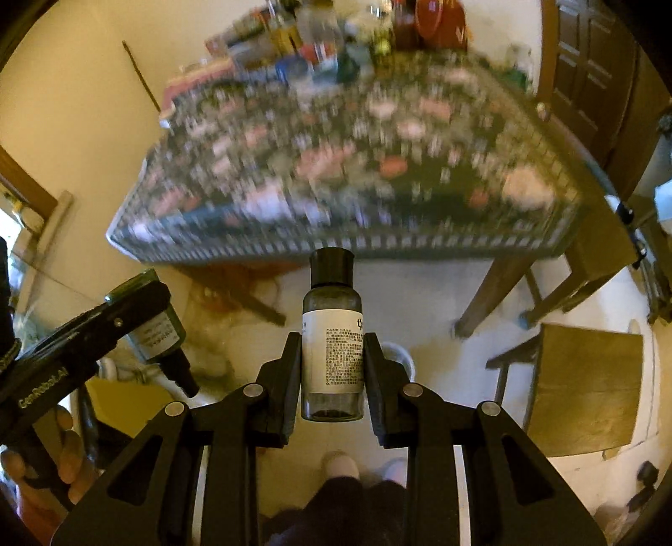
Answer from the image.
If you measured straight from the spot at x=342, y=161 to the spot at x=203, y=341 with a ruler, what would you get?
about 102.4 cm

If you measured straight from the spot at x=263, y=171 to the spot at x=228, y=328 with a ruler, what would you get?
about 90.3 cm

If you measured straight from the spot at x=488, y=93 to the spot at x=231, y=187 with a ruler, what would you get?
about 37.7 cm

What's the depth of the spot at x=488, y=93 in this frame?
about 24.1 cm

